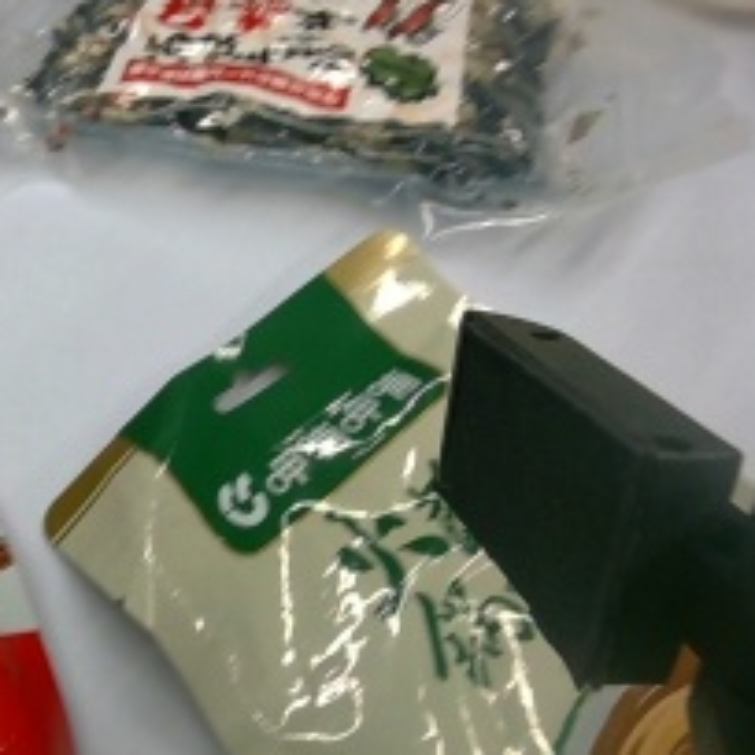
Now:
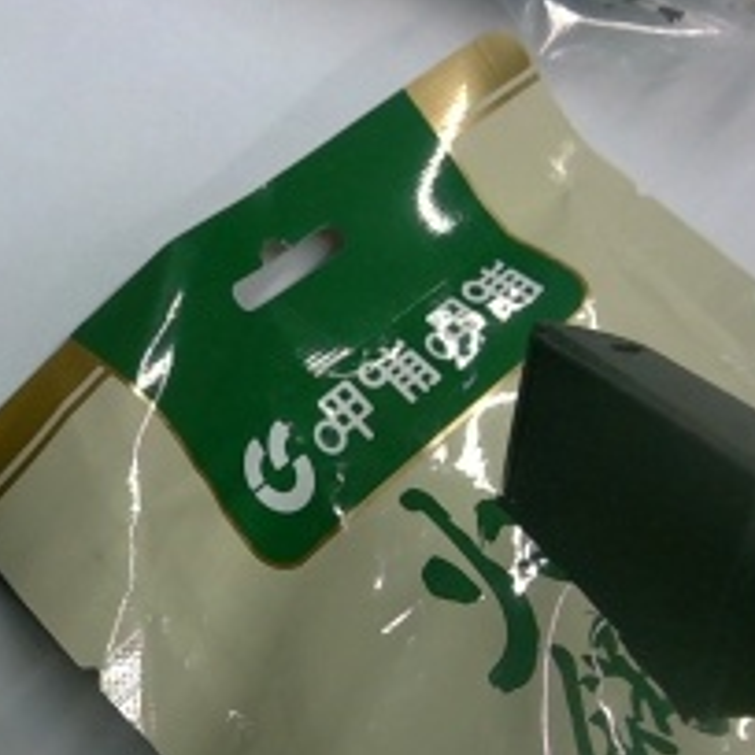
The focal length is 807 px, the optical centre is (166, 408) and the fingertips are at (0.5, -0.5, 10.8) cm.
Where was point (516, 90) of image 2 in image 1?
[403, 264]
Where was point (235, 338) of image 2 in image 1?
[215, 428]
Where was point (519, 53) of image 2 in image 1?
[404, 241]
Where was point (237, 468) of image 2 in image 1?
[214, 501]
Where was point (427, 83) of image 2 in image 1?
[340, 265]
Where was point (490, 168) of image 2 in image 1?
[388, 314]
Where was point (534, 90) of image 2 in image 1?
[417, 263]
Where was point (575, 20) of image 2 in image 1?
[445, 216]
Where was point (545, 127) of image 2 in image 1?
[427, 285]
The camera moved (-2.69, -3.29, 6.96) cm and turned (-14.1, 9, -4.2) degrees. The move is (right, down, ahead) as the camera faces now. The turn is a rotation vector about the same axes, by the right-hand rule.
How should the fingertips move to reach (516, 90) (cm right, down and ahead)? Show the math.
Match in image 1: (403, 264)
Lens distortion: small
With the camera's turn undone = (403, 264) rotated by (14.1, -9, 4.2) degrees = (300, 69)
Disparity in x = 300 − 516 = -216 px
Pixels from centre = 300 − 166 = 134 px
Depth = (focal length × move right − pixels from centre × move ahead) ÷ disparity = (807 × (-2.69) − 134 × 6.96) ÷ (-216) = (-2170.83 − 932.64) ÷ (-216) = -3103.47 ÷ (-216) = 14.4 cm
Right of the camera = (x − centre x) × depth ÷ focal length = (516 − 166) × 14.4 ÷ 807 = 6.2 cm
Down from the camera = (y − centre y) × depth ÷ focal length = (90 − 408) × 14.4 ÷ 807 = -5.7 cm
Offset = (right, down, depth) − fingertips = (6.2, -5.7, 14.4) − (0.5, -0.5, 10.8) = (5.7, -5.2, 3.6) cm
Between the fingers? no
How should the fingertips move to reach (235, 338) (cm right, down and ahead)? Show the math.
Match in image 1: (215, 428)
Lens distortion: small
With the camera's turn undone = (215, 428) rotated by (14.1, -9, 4.2) degrees = (93, 225)
Disparity in x = 93 − 235 = -142 px
Pixels from centre = 93 − 166 = -73 px
Depth = (focal length × move right − pixels from centre × move ahead) ÷ disparity = (807 × (-2.69) − (-73) × 6.96) ÷ (-142) = (-2170.83 − (-508.08)) ÷ (-142) = -1662.75 ÷ (-142) = 11.7 cm
Right of the camera = (x − centre x) × depth ÷ focal length = (235 − 166) × 11.7 ÷ 807 = 1.0 cm
Down from the camera = (y − centre y) × depth ÷ focal length = (338 − 408) × 11.7 ÷ 807 = -1.0 cm
Offset = (right, down, depth) − fingertips = (1.0, -1.0, 11.7) − (0.5, -0.5, 10.8) = (0.5, -0.5, 0.9) cm
Between the fingers? maybe
